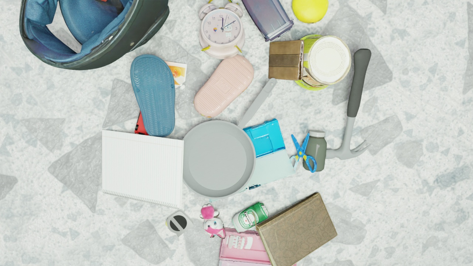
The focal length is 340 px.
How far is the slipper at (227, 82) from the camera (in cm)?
87.5
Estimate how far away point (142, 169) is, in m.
0.875
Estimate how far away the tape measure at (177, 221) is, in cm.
96.5
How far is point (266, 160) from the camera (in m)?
0.887
